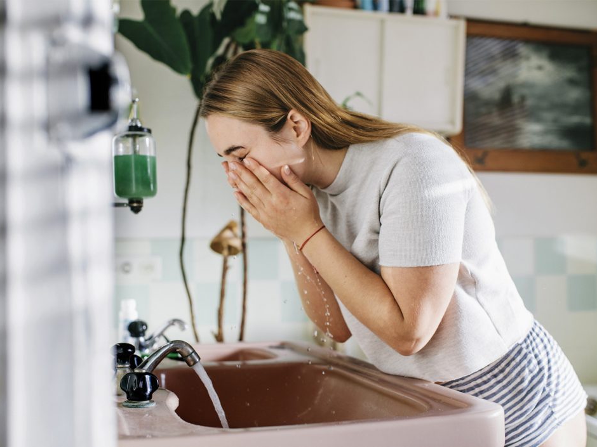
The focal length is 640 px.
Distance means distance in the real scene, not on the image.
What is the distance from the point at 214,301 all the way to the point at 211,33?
863mm

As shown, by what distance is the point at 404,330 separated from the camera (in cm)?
85

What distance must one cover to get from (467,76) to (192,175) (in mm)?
1121

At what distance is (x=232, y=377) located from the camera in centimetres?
117

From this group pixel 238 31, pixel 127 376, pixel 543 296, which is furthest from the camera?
pixel 543 296

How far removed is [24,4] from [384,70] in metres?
2.09

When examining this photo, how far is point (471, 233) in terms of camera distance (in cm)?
95

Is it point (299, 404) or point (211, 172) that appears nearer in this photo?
point (299, 404)

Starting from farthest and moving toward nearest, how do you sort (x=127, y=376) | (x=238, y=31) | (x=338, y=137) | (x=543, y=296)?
(x=543, y=296) → (x=238, y=31) → (x=338, y=137) → (x=127, y=376)

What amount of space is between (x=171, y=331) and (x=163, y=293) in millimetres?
141

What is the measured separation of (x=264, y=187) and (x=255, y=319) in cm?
124

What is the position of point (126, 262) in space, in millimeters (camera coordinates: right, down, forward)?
(-558, 127, 2072)

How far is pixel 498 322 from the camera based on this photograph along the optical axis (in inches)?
36.4

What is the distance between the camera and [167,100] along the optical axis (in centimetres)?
214

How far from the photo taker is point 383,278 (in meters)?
0.90

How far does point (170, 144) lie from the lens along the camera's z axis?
2.14m

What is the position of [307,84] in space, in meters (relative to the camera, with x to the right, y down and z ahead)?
(0.01, -0.22, 1.02)

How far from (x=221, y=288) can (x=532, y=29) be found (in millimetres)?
1609

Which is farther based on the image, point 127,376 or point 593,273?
point 593,273

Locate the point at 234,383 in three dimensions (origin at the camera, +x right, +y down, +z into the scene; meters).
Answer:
(-0.12, 0.29, 1.17)

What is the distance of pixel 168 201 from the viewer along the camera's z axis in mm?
2127

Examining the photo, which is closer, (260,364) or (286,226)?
(286,226)

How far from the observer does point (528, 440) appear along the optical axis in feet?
2.98
